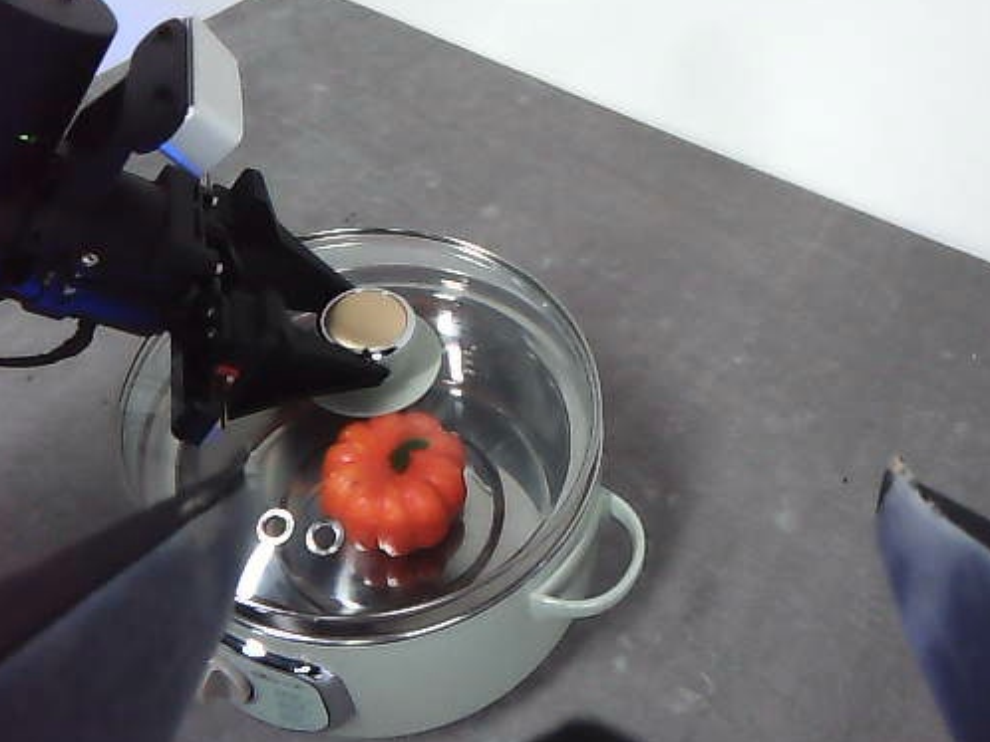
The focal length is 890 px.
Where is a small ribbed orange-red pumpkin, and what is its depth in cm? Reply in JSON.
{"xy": [394, 478], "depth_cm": 47.9}
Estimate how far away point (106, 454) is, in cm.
60.1
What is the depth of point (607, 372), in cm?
67.6
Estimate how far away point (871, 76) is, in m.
0.744
